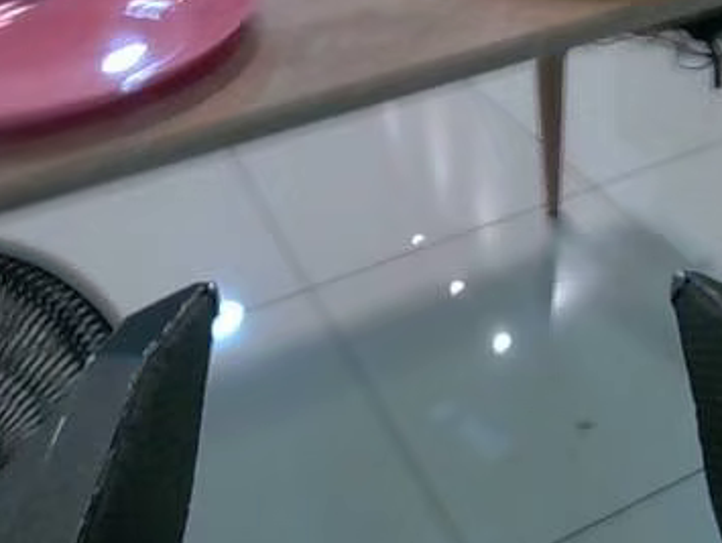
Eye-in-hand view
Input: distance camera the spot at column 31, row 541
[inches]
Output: 2.6 in.
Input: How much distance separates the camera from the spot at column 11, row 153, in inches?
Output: 13.6 in.
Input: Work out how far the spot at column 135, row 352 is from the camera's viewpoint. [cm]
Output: 8.4 cm.
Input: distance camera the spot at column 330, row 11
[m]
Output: 0.426 m.
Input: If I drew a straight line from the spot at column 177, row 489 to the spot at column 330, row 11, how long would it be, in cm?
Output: 37.2 cm.
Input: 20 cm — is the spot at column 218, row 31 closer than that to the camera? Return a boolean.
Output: False
